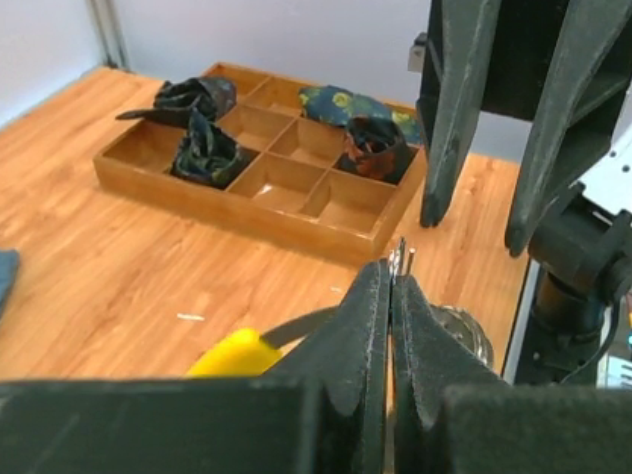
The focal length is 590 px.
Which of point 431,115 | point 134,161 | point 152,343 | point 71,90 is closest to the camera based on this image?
point 431,115

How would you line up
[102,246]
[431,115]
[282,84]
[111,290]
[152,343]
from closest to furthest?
[431,115] < [152,343] < [111,290] < [102,246] < [282,84]

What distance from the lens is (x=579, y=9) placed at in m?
0.145

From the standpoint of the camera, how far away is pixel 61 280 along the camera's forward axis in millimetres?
634

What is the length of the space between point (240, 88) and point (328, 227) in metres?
0.346

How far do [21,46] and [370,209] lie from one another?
1.826 ft

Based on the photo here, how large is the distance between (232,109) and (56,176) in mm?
227

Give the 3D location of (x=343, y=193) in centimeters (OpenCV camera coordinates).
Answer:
(3.3, -5.1, 68.8)

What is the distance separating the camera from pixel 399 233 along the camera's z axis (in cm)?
66.7

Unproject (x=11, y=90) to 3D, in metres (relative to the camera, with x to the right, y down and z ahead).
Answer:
(-0.421, -0.206, 0.870)

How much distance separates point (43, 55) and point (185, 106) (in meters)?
0.306

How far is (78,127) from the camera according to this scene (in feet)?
2.769

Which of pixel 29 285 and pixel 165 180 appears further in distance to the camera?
pixel 165 180

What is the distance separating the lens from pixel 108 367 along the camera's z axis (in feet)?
1.824

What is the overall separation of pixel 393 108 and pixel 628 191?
1.280 ft

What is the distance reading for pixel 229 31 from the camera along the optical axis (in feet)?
2.934

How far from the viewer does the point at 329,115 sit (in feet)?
2.420

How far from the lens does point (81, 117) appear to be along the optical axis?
864 mm

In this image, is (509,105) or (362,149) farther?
(362,149)

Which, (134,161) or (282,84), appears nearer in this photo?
(134,161)

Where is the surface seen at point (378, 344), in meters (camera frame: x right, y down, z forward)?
(0.010, 0.017, 0.096)

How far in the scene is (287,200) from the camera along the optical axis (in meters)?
0.711

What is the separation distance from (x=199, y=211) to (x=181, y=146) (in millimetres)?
80
